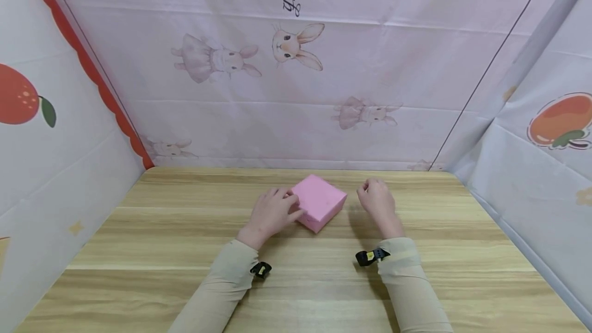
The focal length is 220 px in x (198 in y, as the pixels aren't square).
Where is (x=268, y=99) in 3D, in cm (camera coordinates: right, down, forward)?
(-8.1, -19.5, 58.1)

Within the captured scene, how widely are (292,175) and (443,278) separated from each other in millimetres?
473

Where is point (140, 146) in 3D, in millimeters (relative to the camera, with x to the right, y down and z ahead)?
(-479, -66, 665)

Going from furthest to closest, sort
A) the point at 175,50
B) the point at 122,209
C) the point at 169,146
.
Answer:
the point at 169,146, the point at 122,209, the point at 175,50

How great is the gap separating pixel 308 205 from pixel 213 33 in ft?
1.53

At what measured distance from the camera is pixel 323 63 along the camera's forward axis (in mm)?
525

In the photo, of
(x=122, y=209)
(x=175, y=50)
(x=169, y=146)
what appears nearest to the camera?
(x=175, y=50)

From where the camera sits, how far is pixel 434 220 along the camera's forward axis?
58.5 centimetres

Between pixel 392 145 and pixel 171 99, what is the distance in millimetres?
636

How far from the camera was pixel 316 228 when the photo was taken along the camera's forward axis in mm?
534

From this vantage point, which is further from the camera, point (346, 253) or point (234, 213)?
point (234, 213)

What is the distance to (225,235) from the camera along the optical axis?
52.9cm

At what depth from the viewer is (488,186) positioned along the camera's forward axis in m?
0.62

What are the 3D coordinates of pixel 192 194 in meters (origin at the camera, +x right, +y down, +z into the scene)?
(-0.301, 0.085, 0.623)

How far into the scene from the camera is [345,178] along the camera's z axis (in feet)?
2.33

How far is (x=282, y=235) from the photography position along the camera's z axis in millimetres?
528

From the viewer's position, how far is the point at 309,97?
0.58 metres

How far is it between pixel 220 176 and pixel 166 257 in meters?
0.28

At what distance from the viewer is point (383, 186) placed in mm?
498

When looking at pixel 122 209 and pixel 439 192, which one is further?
pixel 439 192

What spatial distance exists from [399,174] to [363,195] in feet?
0.97

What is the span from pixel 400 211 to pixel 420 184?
0.534ft

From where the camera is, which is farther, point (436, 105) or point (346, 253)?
point (436, 105)
